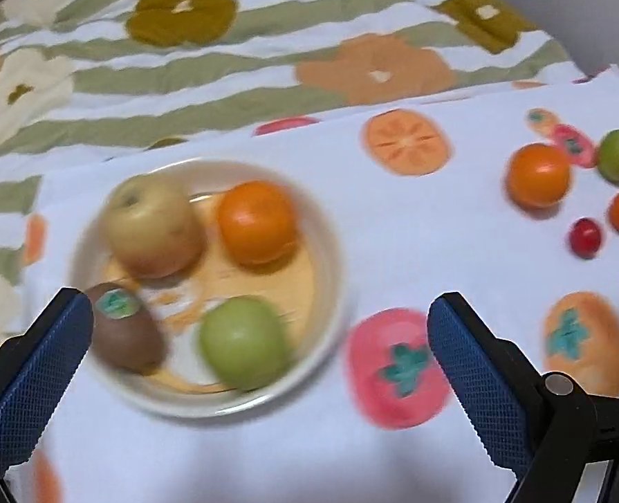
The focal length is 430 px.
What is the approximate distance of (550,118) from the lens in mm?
401

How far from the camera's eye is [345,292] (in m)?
0.26

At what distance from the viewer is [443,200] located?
34.2 centimetres

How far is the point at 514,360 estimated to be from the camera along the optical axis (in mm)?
84

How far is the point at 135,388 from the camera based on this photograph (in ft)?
0.77

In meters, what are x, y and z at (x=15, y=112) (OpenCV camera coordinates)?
(-0.560, -0.246, 0.640)

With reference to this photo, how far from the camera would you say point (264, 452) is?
0.796 ft

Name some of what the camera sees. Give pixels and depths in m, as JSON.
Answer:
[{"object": "kiwi", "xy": [126, 337], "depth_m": 0.236}, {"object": "green apple", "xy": [244, 342], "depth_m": 0.228}, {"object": "small green fruit", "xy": [618, 155], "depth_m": 0.330}, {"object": "yellow apple", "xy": [154, 226], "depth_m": 0.254}, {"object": "cream plate", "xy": [321, 228], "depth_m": 0.299}]

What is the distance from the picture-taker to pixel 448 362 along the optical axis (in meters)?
0.11

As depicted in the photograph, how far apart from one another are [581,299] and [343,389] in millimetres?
202

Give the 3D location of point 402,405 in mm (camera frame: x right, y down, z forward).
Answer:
(61, 100, 259)

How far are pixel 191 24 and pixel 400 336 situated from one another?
762 millimetres

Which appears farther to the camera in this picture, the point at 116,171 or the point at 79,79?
the point at 79,79

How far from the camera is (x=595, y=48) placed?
2.679 ft

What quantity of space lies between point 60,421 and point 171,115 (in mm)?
553

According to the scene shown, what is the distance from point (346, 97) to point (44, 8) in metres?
0.86

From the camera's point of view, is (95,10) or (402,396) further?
(95,10)

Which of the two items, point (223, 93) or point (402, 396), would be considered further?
point (223, 93)
